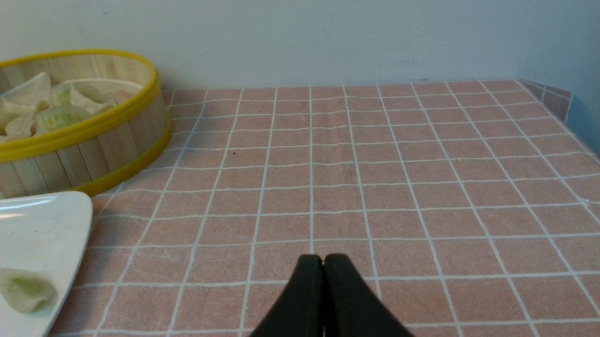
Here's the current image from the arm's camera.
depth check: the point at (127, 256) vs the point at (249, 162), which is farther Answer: point at (249, 162)
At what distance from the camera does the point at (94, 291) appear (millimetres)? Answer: 314
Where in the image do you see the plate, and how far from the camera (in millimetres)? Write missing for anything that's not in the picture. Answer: (41, 225), 368 millimetres
